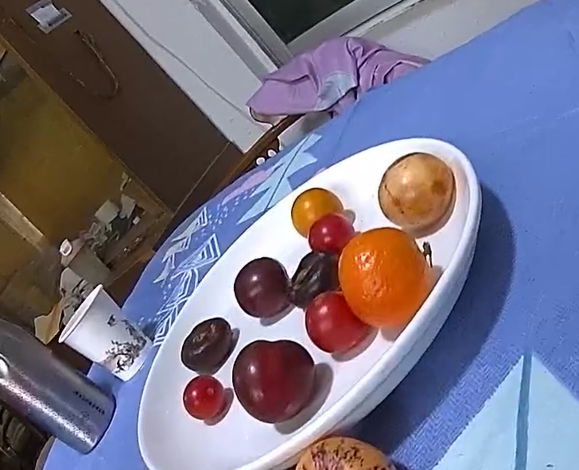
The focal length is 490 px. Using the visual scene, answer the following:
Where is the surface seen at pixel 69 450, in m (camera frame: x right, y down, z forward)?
(-0.255, 0.216, 0.467)

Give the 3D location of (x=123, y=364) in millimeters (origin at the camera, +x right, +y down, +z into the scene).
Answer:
(-174, 122, 472)

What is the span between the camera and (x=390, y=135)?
0.44m

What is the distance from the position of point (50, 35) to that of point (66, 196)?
775 millimetres

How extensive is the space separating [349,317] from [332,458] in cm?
7.9

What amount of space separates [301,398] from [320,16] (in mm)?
1477

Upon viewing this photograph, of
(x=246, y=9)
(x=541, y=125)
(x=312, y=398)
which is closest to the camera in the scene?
(x=312, y=398)

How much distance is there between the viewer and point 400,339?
17.3 cm

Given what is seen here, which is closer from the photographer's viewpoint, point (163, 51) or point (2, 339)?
point (2, 339)

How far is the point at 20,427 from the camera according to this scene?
1911 millimetres

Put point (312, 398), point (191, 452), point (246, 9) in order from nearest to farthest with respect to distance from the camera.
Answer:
point (312, 398) → point (191, 452) → point (246, 9)

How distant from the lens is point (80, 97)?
121.2cm

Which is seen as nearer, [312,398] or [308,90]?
[312,398]

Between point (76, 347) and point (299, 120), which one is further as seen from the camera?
point (299, 120)

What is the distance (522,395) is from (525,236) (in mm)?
94

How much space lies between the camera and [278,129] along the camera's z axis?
126.6cm

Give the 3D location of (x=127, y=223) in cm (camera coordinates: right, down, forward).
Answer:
(-56.6, -6.2, 165.6)

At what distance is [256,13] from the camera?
149.0 cm

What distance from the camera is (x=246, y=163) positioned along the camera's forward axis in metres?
1.27

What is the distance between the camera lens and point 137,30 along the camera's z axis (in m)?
1.45

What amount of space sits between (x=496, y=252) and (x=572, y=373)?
8.8cm

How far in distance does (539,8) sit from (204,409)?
0.52 metres

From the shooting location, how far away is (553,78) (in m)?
0.33
